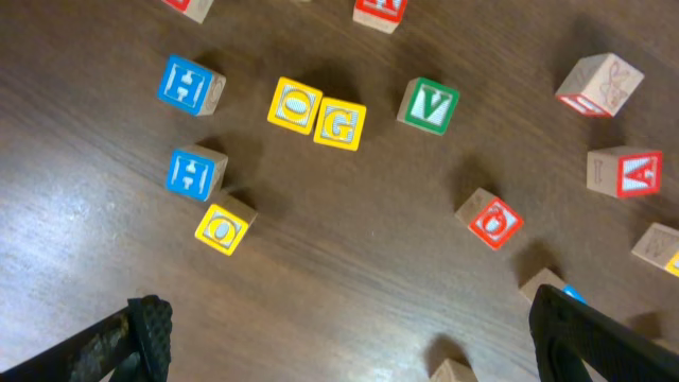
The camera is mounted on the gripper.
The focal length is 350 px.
Operator: Sweeping your eyes across the image from left to right, which do you reach first, the green-faced cube @ (x=430, y=99) or the yellow cube @ (x=295, y=102)?
A. the yellow cube
B. the green-faced cube
Robot: A. the yellow cube
Operator: Which direction, left or right as seen by the camera, moves the yellow cube @ (x=295, y=102) horizontally farther from the green-faced cube @ (x=430, y=99)?
A. right
B. left
Robot: B. left
